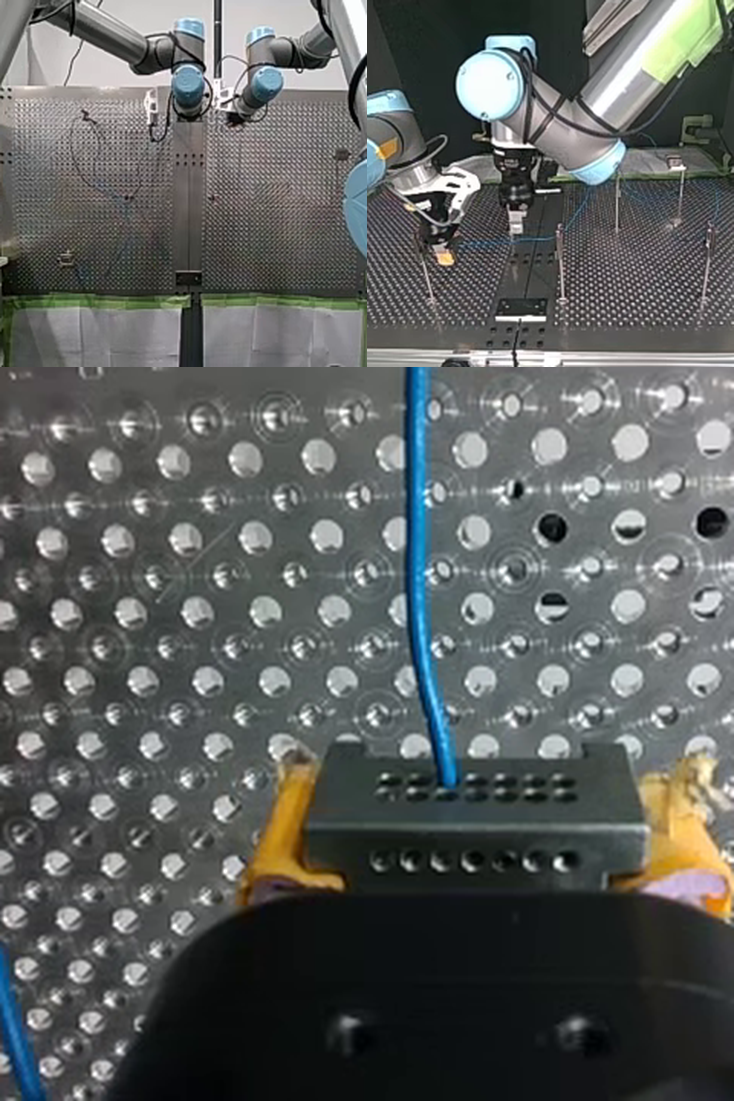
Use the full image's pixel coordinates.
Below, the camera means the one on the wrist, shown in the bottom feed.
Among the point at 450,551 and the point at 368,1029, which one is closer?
the point at 368,1029

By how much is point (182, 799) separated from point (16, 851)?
62mm

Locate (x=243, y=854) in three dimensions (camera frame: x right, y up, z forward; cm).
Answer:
(-3.8, -3.8, 29.1)

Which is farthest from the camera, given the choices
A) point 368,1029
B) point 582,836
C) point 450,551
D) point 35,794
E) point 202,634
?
point 35,794

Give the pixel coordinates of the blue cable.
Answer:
(423, 598)

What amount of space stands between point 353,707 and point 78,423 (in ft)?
0.347

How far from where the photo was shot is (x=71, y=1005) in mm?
327

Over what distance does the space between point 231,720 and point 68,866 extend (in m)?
0.080

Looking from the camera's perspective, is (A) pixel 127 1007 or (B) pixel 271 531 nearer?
(B) pixel 271 531

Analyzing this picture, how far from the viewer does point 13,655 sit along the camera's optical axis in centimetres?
28.8

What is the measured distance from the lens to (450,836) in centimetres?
11.8

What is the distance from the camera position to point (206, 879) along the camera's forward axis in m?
0.297

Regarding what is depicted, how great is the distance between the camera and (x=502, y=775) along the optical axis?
0.412 ft

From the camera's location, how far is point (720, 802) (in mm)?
245

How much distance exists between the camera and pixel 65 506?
0.879 feet

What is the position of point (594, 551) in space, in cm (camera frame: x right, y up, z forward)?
(5.9, 4.7, 23.4)

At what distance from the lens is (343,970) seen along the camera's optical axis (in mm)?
79

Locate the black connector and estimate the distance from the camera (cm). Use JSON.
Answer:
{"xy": [469, 827], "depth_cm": 11.7}
